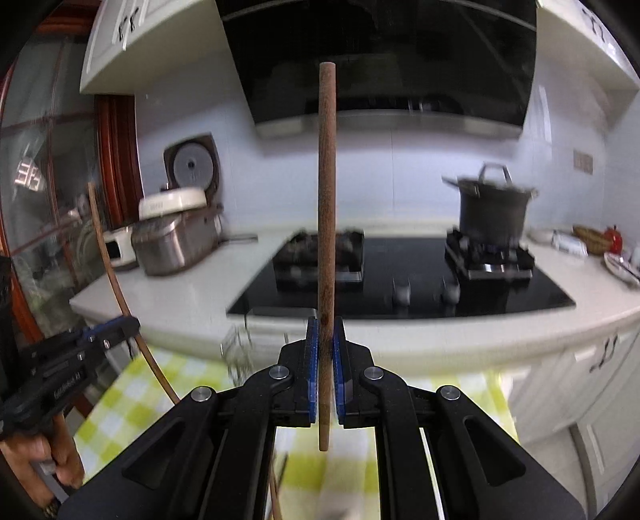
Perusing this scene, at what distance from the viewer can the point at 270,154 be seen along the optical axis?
2.729ft

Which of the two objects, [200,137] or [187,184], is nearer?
[200,137]

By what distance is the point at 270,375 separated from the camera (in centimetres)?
7.9

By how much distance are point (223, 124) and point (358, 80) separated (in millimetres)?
549

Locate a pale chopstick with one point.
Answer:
(326, 208)

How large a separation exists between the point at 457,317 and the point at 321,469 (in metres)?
0.341

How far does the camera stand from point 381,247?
72.3cm

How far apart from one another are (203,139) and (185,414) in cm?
94.8

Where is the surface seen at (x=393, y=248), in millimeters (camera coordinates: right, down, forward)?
(212, -47, 707)

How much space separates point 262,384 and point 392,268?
0.549 meters

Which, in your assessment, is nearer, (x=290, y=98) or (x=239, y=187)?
(x=290, y=98)

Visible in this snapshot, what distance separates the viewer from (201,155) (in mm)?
795

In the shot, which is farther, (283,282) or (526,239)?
(526,239)

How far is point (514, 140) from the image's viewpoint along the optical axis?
1.925ft

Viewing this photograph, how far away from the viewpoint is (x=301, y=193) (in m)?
0.880

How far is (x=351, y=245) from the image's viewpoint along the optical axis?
600 millimetres

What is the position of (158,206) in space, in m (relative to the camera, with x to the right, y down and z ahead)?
(-0.486, -0.172, 0.604)

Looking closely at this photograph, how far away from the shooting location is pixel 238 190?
35.86 inches

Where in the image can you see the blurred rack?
(238, 348)
